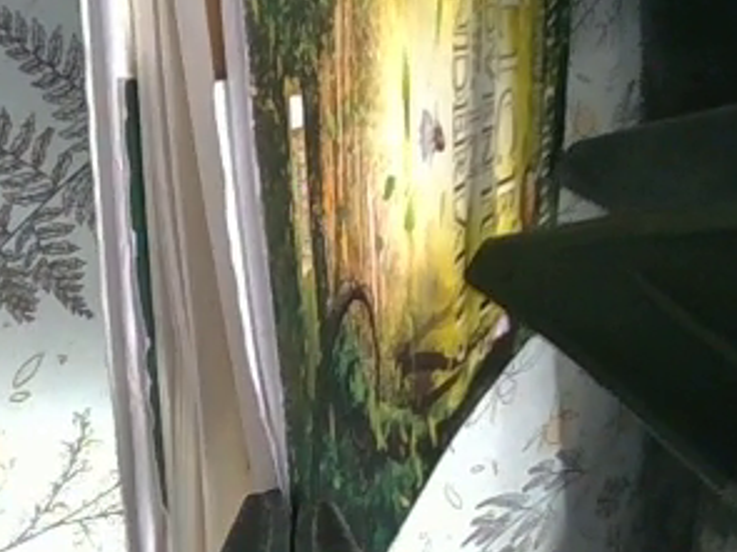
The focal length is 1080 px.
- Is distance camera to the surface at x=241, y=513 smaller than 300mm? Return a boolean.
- True
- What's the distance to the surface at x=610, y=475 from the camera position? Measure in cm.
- Around 41.9cm.
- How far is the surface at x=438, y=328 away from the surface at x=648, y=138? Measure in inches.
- Around 4.5in.
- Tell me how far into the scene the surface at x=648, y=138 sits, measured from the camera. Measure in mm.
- Around 309mm.
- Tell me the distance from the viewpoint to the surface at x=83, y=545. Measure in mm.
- Around 248mm.
